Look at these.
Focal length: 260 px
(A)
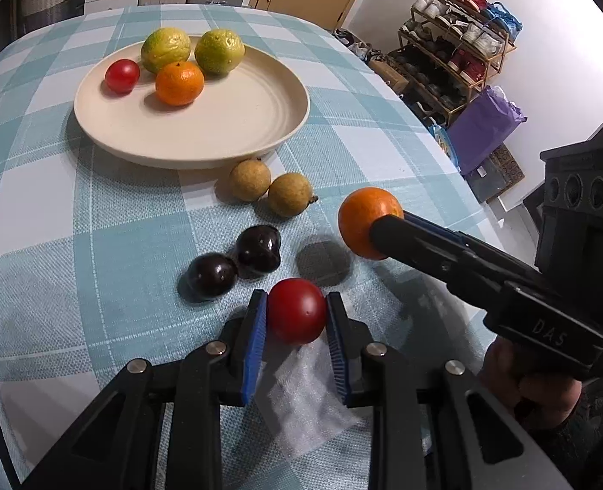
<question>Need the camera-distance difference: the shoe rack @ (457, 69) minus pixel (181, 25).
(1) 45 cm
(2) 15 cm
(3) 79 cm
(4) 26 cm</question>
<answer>3</answer>
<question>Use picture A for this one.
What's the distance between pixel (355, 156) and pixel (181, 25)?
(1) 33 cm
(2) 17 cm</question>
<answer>1</answer>
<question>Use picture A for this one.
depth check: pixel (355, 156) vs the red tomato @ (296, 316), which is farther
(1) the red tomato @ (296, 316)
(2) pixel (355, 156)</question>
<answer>2</answer>
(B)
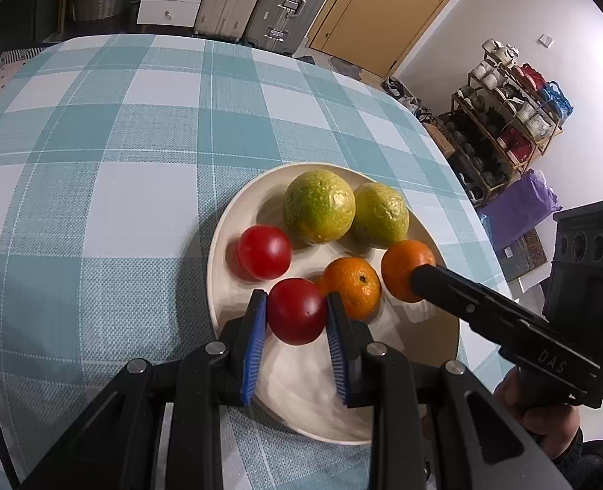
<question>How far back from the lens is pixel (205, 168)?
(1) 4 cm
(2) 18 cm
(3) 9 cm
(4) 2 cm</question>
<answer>2</answer>
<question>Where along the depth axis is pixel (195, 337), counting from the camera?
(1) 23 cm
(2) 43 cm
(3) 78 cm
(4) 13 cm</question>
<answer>4</answer>
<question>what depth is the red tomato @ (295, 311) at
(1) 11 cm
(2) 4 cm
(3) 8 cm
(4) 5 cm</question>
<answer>1</answer>
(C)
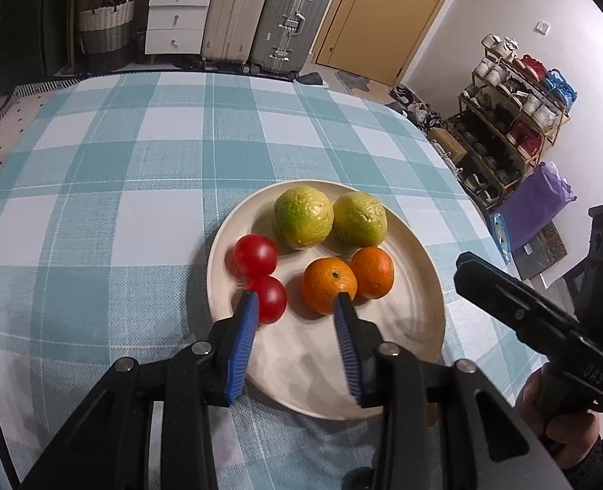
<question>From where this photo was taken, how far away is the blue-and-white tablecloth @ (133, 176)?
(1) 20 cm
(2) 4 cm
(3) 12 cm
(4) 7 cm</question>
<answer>1</answer>
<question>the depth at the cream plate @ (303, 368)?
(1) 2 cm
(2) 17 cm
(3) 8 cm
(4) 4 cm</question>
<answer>2</answer>
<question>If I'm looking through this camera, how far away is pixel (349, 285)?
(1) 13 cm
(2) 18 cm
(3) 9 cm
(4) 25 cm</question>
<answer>2</answer>
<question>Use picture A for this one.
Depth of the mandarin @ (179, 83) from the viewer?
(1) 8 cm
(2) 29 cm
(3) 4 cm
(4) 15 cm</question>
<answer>4</answer>
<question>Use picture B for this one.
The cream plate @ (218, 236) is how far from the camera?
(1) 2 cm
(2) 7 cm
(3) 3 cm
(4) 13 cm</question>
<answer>4</answer>
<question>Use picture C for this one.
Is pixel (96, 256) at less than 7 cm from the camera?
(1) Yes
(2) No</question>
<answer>2</answer>
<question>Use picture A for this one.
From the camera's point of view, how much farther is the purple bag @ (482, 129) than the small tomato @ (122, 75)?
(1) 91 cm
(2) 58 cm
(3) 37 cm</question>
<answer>1</answer>
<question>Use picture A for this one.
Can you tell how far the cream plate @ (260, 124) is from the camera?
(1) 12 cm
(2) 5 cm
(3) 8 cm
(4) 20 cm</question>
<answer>4</answer>
